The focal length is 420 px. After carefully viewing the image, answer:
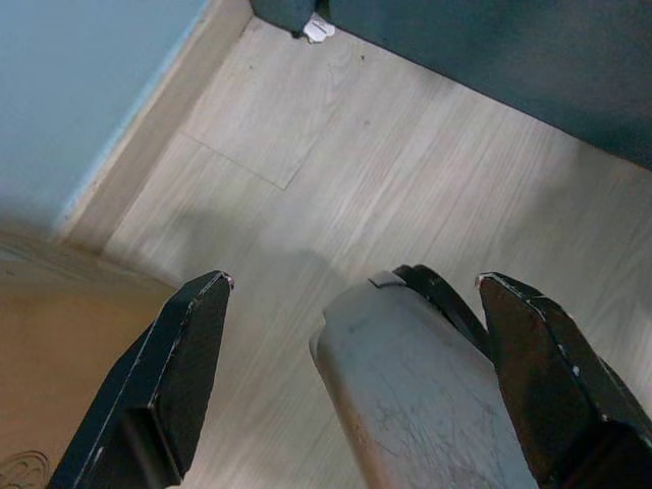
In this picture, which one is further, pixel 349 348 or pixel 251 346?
pixel 251 346

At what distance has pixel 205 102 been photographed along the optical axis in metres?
0.575

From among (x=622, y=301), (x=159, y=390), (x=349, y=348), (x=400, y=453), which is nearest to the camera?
(x=159, y=390)

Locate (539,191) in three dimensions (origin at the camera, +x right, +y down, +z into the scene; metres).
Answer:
(0.258, -0.060, 0.507)

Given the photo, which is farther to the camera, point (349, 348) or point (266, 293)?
point (266, 293)

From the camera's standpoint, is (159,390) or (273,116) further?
(273,116)

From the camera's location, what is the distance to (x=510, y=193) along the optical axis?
0.511 m

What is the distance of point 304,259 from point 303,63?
27.6 centimetres

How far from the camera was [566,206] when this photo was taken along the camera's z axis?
1.633ft

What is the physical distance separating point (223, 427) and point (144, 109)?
0.393 meters

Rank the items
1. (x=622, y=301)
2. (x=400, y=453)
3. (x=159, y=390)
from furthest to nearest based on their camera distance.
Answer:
(x=622, y=301) > (x=400, y=453) > (x=159, y=390)

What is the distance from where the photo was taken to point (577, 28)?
36.7 centimetres

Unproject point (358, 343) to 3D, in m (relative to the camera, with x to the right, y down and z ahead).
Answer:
(0.012, 0.041, 0.166)

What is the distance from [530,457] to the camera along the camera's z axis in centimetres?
8.0

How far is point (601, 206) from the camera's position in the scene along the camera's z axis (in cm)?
49.2

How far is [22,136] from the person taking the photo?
1.287 ft

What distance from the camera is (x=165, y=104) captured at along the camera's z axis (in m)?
0.531

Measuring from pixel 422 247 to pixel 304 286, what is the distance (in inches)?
5.96

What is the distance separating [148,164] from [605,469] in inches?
22.55

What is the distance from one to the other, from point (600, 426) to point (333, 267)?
44.7 cm

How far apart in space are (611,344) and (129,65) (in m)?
0.614

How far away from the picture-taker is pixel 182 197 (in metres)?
0.547

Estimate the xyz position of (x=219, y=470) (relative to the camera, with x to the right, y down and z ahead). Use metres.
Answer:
(-0.125, 0.264, 0.473)
